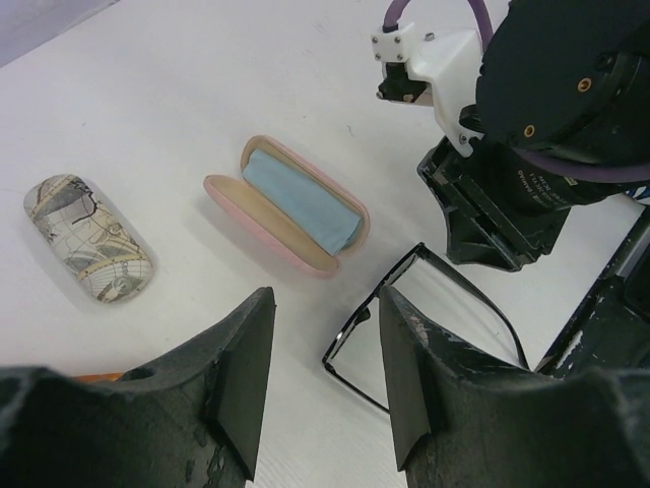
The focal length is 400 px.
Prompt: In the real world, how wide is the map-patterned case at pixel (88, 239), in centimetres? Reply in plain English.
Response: Side to side, the width of the map-patterned case at pixel (88, 239) is about 6.0 centimetres.

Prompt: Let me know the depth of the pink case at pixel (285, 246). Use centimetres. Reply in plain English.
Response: The range from the camera to the pink case at pixel (285, 246) is 35.7 centimetres.

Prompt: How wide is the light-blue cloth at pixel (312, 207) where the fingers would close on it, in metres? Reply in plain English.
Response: The width across the light-blue cloth at pixel (312, 207) works out to 0.045 metres.

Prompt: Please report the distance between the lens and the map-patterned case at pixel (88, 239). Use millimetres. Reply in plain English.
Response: The estimated depth of the map-patterned case at pixel (88, 239) from the camera is 366 millimetres.

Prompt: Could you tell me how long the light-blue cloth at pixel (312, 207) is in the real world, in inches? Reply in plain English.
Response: The longest side of the light-blue cloth at pixel (312, 207) is approximately 5.3 inches.

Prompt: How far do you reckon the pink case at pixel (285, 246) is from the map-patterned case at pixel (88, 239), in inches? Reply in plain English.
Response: The distance from the pink case at pixel (285, 246) to the map-patterned case at pixel (88, 239) is 7.3 inches.

